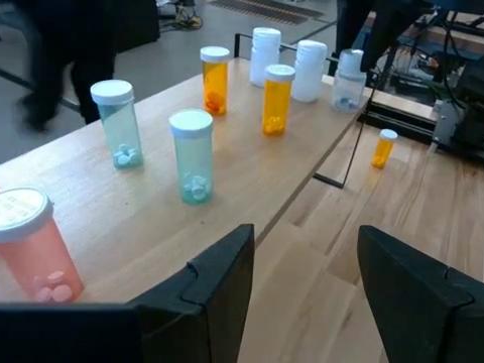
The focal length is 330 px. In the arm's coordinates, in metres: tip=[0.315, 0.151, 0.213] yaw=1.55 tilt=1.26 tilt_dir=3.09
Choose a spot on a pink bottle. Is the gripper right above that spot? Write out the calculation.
Pink bottle: pixel (10, 218)
Where the gripper would land: (286, 353)
Offset right in the image ~ -0.115 m
Offset up in the image ~ 0.016 m
Image right, in the arm's axes = (cos(yaw), sin(yaw)) = (cos(1.55), sin(1.55)) = (0.021, 1.000)
Image up, in the arm's axes = (-sin(yaw), cos(yaw)) = (-1.000, 0.021)
Move = offset right * image right + offset up * image up = -0.115 * (0.021, 1.000) + 0.016 * (-1.000, 0.021) = (-0.018, -0.115) m
Goal = tip + move = (0.315, 0.151) + (-0.018, -0.115) = (0.297, 0.036) m
Length of the move = sqrt((-0.018)**2 + (-0.115)**2) = 0.116 m
Lined up (within 0.02 m)? 0.116 >= 0.02, so no
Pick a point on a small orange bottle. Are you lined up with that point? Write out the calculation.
Small orange bottle: pixel (214, 54)
Where the gripper would land: (286, 353)
Offset right in the image ~ -0.071 m
Offset up in the image ~ 0.227 m
Image right, in the arm's axes = (cos(yaw), sin(yaw)) = (cos(1.55), sin(1.55)) = (0.021, 1.000)
Image up, in the arm's axes = (-sin(yaw), cos(yaw)) = (-1.000, 0.021)
Move = offset right * image right + offset up * image up = -0.071 * (0.021, 1.000) + 0.227 * (-1.000, 0.021) = (-0.228, -0.066) m
Goal = tip + move = (0.315, 0.151) + (-0.228, -0.066) = (0.087, 0.085) m
Length of the move = sqrt((-0.228)**2 + (-0.066)**2) = 0.237 m
Lined up (within 0.02 m)? 0.237 >= 0.02, so no
